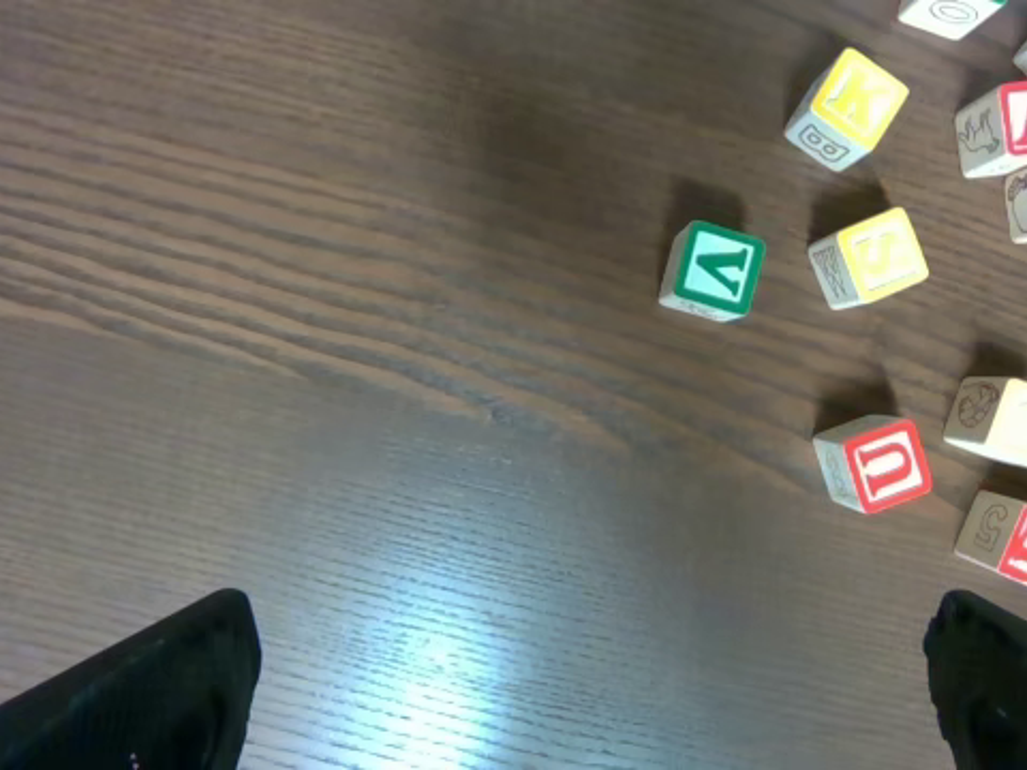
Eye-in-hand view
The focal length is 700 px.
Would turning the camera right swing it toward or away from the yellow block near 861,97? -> Toward
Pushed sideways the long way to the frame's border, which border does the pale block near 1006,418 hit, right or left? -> Left
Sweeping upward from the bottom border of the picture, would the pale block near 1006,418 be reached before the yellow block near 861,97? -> Yes
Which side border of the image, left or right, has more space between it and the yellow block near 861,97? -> Left
